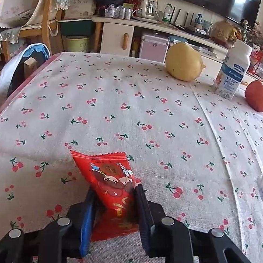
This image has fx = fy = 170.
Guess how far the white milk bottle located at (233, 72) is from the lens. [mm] 282
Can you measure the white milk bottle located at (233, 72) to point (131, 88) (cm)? 22.2
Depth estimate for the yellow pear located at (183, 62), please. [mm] 292
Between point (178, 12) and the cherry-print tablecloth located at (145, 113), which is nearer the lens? cherry-print tablecloth located at (145, 113)
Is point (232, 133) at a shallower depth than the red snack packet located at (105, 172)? No.
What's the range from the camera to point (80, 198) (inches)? 4.8
